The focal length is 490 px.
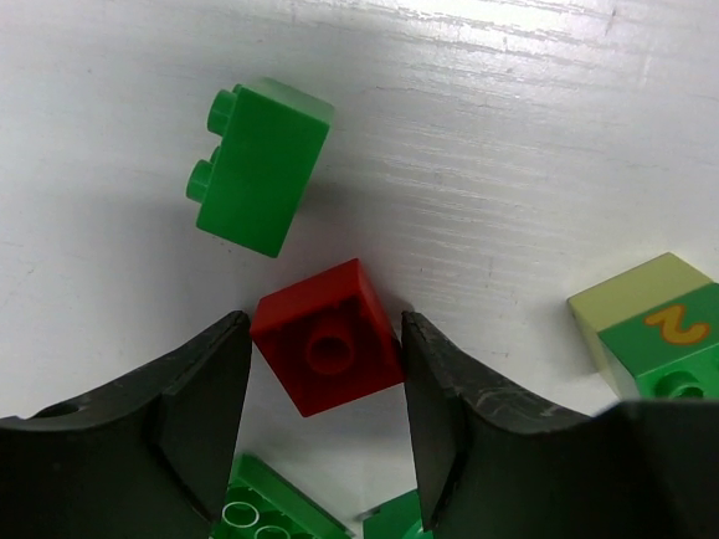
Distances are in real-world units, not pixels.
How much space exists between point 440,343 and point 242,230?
0.05 m

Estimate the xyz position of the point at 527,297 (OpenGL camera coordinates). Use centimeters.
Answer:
(5.0, -0.8, -14.8)

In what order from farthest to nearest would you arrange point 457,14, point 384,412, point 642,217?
point 384,412 → point 642,217 → point 457,14

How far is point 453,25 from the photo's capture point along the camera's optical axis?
0.381 feet

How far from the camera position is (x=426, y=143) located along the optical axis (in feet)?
0.42

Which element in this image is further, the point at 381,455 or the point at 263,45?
the point at 381,455

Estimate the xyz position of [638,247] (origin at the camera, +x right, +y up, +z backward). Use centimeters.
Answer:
(8.1, 0.6, -14.2)

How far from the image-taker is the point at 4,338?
14.9 centimetres

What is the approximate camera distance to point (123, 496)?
64 mm

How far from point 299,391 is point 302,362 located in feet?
0.03

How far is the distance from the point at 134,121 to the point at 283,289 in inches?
2.37

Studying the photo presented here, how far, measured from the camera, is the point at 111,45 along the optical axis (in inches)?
4.53

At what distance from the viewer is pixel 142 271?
14.1 centimetres

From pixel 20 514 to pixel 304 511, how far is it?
0.471 ft

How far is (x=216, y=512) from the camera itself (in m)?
0.11

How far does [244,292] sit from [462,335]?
0.07m

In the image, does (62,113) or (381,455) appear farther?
(381,455)

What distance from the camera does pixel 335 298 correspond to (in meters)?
0.13

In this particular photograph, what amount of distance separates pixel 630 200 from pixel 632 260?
1.9 centimetres

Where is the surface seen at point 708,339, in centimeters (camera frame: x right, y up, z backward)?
(8.0, -1.6, -11.4)

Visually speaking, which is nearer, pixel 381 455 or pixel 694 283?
pixel 694 283

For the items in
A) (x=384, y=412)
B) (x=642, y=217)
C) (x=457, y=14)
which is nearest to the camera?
(x=457, y=14)

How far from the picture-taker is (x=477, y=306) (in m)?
0.15
